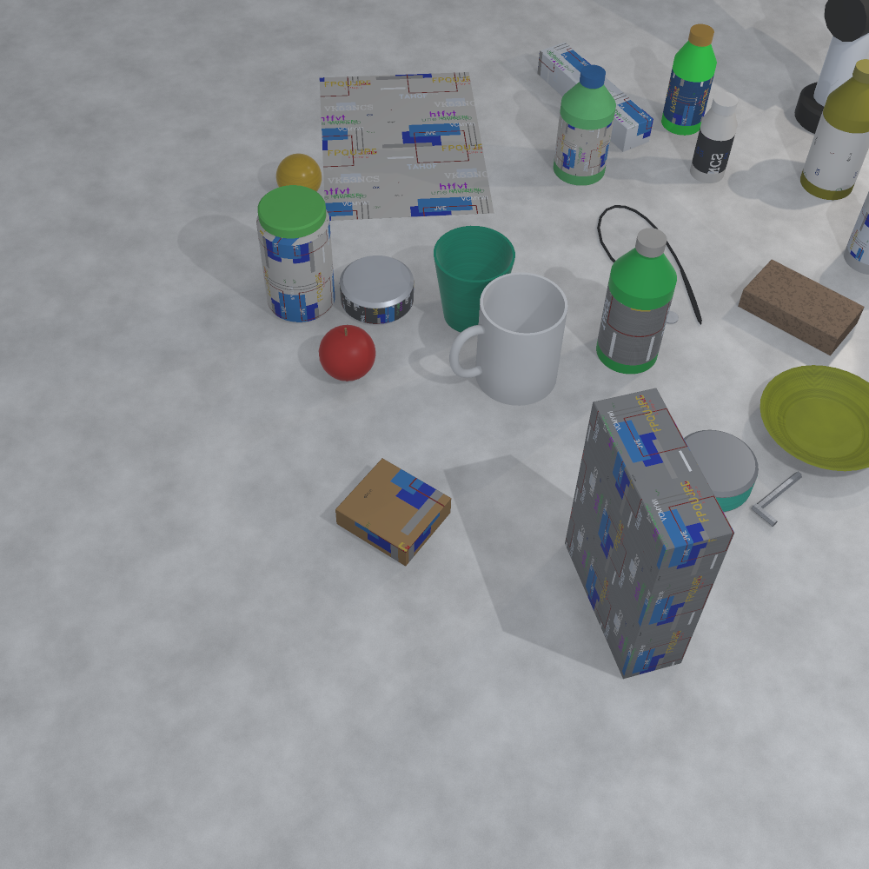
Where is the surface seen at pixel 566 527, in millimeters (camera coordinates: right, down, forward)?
(132, 93, 1144)

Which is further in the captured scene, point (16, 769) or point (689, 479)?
point (16, 769)

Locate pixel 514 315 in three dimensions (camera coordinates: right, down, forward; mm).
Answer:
(88, -130, 1254)

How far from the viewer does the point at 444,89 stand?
1.586 meters

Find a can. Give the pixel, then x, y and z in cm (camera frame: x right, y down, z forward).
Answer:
[376, 289], at (-6.5, -16.4, 129.5)

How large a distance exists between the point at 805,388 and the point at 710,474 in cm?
18.9

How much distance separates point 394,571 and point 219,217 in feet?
1.819

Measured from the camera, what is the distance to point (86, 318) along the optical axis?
130.8 cm

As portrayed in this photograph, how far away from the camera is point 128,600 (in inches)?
42.67

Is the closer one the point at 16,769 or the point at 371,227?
the point at 16,769

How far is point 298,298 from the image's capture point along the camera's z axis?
1271 mm

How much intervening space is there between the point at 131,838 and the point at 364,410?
491 millimetres

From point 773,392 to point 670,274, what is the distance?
17.9 centimetres

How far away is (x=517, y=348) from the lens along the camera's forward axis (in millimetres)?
1168

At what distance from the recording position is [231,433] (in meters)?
1.209

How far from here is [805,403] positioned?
1.243m

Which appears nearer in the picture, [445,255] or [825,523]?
[825,523]

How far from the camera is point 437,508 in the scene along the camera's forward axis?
1121mm
